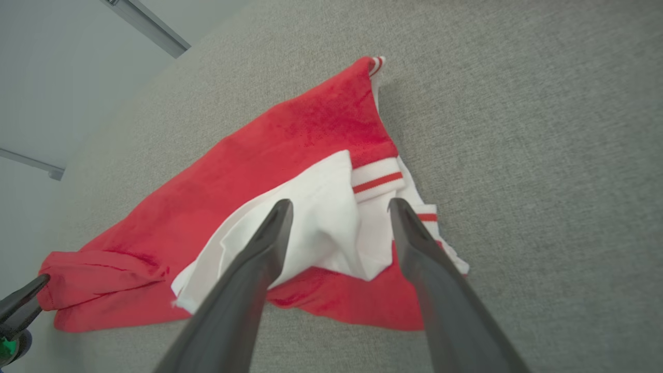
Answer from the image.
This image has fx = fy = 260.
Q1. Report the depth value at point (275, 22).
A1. approx. 23.8 centimeters

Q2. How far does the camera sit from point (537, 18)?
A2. approx. 12.7 centimeters

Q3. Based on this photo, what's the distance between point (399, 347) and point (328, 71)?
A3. approx. 18.0 centimeters

